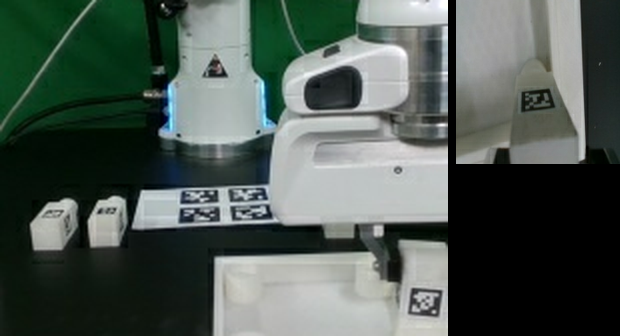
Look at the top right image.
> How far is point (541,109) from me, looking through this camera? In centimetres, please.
Its depth is about 8.3 centimetres.
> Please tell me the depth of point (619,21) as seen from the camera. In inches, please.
It's about 5.9 inches away.
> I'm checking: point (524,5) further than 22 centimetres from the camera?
no
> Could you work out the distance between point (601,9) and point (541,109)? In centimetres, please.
Roughly 10.4 centimetres in a straight line.
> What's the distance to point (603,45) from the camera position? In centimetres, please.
I'd estimate 15.2 centimetres.
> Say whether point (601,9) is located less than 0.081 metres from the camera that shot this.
no
